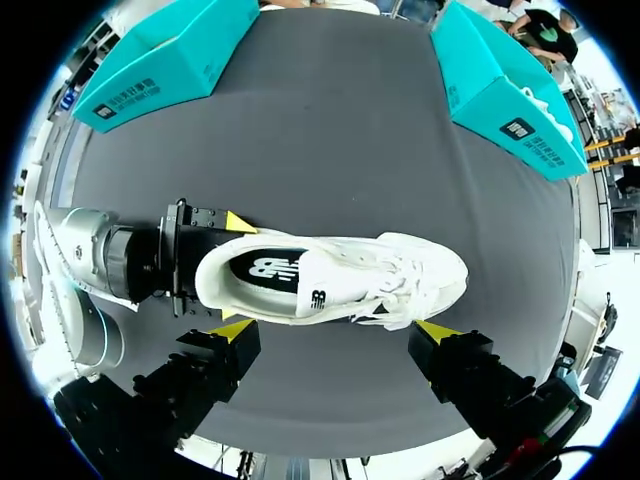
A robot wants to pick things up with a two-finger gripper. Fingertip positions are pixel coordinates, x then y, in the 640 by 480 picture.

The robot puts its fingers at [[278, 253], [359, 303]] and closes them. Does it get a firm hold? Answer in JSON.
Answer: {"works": false, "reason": "too_narrow"}

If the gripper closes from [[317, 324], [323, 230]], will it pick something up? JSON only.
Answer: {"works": true}

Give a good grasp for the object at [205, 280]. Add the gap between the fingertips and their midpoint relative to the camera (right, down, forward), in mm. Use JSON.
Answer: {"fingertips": [[360, 329], [367, 234]], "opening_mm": 90, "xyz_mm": [26, 34, 188]}

